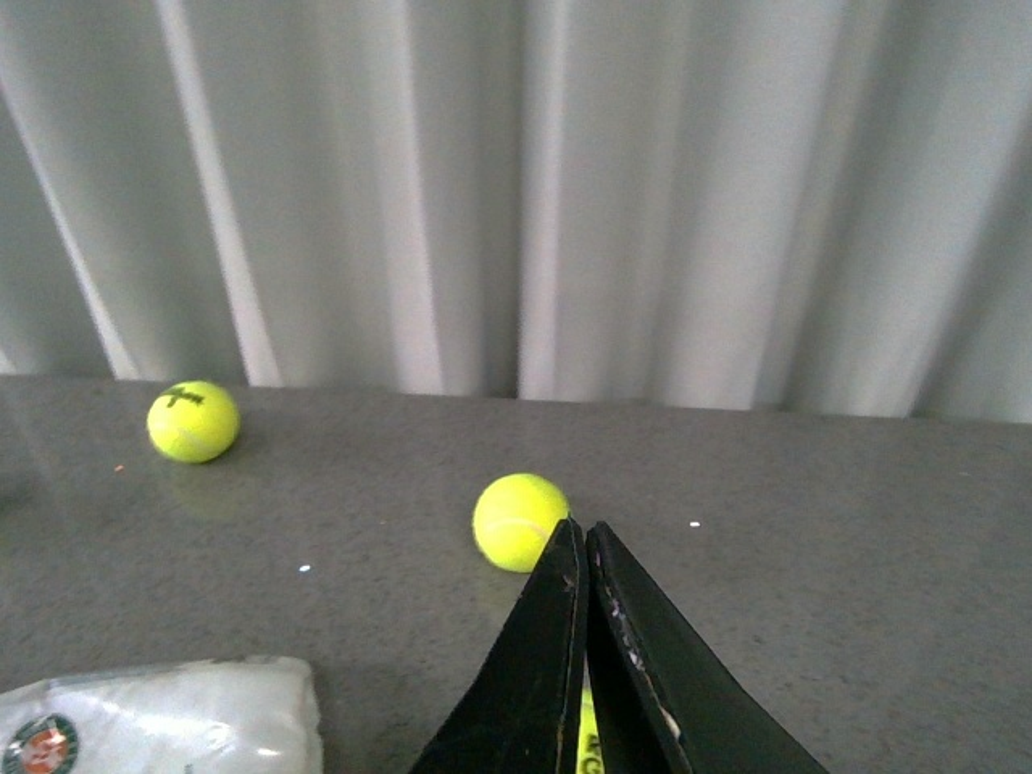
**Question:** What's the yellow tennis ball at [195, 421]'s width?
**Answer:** Roughly 69 mm.

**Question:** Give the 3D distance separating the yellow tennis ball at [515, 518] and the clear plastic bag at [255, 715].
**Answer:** Roughly 187 mm.

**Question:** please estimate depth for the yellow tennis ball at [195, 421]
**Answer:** Roughly 520 mm.

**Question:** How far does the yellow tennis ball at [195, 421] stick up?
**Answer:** Roughly 69 mm.

